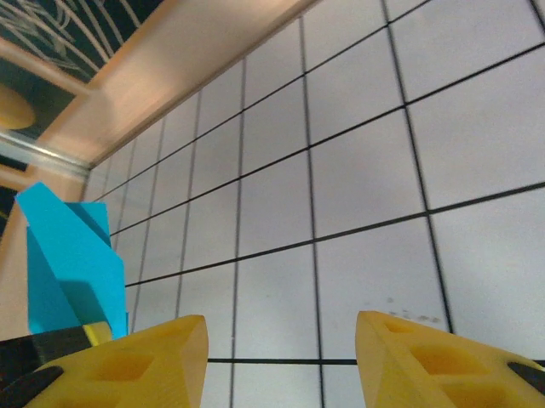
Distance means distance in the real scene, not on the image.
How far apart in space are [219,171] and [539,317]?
1.142 ft

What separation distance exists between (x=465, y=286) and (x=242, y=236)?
22.1 cm

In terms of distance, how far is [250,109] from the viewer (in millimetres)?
432

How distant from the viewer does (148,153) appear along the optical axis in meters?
0.60

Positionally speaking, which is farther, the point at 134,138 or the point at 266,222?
the point at 134,138

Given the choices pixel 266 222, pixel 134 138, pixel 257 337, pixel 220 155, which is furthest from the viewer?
pixel 134 138

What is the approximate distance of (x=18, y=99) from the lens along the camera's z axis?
62.1 cm

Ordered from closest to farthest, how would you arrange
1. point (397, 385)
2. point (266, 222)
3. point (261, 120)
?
point (397, 385)
point (266, 222)
point (261, 120)

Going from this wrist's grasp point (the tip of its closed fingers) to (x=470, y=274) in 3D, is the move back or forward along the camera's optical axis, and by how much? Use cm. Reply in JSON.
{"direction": "forward", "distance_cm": 12.2}

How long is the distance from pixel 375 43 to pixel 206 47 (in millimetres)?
279

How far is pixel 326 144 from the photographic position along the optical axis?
1.081 ft

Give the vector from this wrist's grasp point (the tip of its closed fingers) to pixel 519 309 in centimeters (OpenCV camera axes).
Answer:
(14.2, 2.5, 10.1)

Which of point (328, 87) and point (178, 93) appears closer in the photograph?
point (328, 87)

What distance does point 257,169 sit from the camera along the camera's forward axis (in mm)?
388

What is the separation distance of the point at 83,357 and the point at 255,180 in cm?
32.1

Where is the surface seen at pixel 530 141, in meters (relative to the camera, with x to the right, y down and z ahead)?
(0.168, -0.043, 0.217)

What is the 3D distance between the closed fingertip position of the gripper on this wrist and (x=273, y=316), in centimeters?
22.4

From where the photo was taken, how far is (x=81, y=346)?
0.24 m

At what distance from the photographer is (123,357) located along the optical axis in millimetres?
71

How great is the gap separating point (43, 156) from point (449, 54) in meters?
0.82

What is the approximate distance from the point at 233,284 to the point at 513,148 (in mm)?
270

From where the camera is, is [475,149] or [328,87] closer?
[475,149]

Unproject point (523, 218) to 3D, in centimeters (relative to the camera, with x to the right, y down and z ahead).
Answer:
(15.5, 0.7, 20.6)

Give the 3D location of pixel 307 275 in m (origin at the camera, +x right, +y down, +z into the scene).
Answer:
(0.031, 0.060, 0.297)

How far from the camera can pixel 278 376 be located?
0.933ft

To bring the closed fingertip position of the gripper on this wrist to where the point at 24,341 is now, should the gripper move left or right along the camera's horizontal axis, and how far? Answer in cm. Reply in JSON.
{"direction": "left", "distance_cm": 16.5}

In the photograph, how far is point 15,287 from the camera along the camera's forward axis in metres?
0.67
